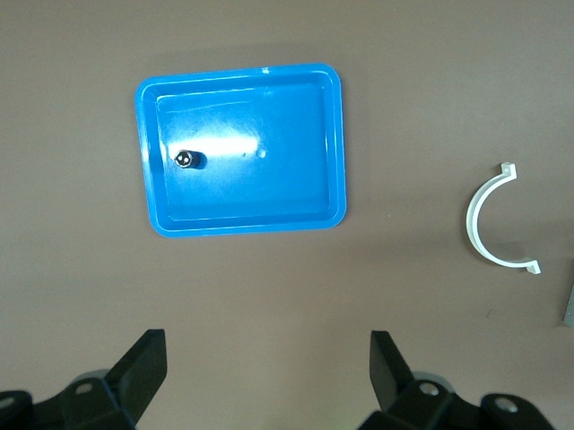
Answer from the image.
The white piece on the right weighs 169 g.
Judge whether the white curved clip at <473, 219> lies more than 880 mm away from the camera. No
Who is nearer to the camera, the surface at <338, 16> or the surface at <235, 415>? The surface at <338, 16>
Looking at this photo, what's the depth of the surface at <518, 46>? 556 mm
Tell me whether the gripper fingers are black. Yes, they are black.
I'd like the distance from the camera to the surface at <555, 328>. 627 mm
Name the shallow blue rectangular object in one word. Tray
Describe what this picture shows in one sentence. A blue tray holding a small dark cylindrical part with a shiny end sits on a plain grey-beige surface, with a white C-shaped piece to its right and two black gripper fingers at the bottom.
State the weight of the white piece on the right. 169 g
